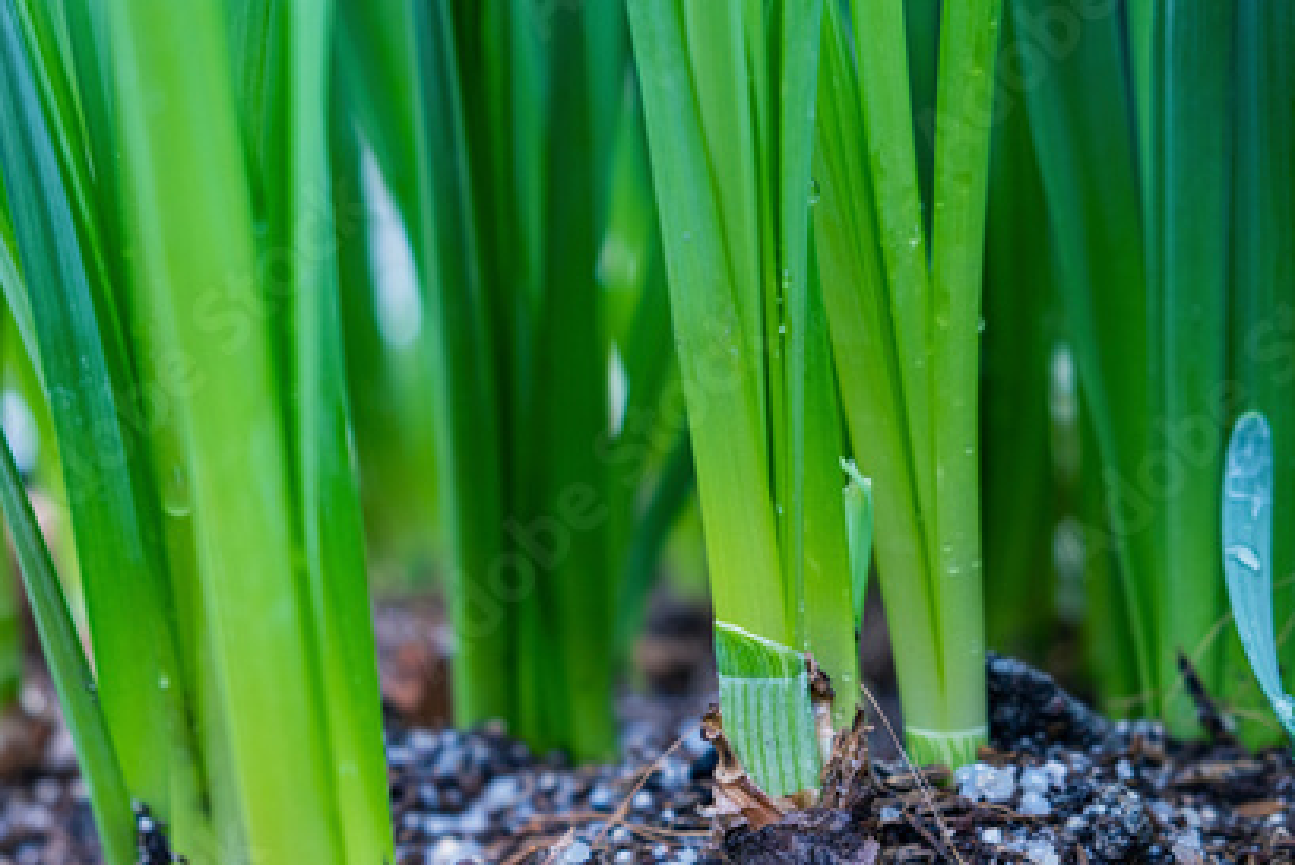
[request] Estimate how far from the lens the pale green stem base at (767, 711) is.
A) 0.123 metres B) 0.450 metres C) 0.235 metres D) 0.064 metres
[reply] C
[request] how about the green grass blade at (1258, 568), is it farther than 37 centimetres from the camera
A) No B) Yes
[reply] A
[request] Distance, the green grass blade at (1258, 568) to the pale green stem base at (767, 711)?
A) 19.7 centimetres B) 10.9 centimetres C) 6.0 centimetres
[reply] C
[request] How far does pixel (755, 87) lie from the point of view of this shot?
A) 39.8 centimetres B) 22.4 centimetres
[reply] B
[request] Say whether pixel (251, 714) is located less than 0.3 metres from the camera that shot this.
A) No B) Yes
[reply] B
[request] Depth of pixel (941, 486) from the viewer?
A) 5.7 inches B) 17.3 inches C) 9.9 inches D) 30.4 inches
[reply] C
